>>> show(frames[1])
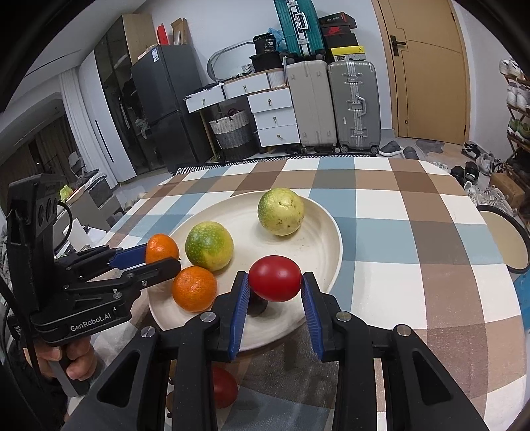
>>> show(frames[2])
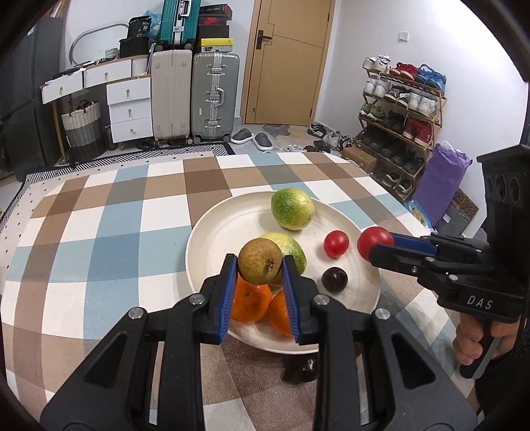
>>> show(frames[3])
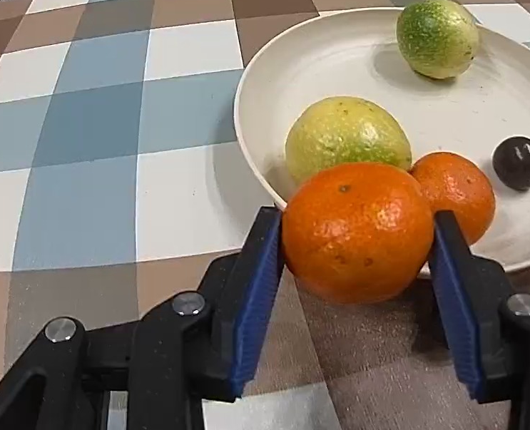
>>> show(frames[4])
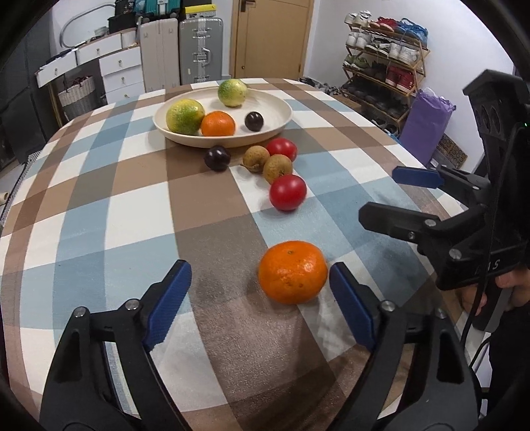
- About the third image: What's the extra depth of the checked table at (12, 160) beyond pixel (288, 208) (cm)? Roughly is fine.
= 11
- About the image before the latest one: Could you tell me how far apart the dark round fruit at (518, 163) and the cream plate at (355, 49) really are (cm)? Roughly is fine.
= 13
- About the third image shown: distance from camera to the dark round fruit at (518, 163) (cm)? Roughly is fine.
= 18
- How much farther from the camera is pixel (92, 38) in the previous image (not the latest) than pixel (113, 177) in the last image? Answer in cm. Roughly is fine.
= 11
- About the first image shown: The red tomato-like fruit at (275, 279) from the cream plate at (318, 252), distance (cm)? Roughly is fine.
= 9
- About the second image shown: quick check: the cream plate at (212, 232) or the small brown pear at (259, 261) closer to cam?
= small brown pear
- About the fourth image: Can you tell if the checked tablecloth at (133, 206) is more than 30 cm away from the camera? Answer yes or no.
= No
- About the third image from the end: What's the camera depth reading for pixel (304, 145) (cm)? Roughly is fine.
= 177
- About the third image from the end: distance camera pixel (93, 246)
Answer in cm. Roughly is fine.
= 18
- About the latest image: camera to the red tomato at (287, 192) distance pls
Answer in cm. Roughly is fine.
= 16
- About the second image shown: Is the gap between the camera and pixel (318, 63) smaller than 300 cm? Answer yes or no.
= Yes
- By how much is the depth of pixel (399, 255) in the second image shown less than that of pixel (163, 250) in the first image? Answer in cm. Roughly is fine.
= 5
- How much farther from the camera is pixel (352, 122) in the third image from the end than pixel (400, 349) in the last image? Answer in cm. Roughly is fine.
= 177
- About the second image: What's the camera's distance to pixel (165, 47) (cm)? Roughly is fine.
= 100
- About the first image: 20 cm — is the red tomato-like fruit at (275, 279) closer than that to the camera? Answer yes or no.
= Yes
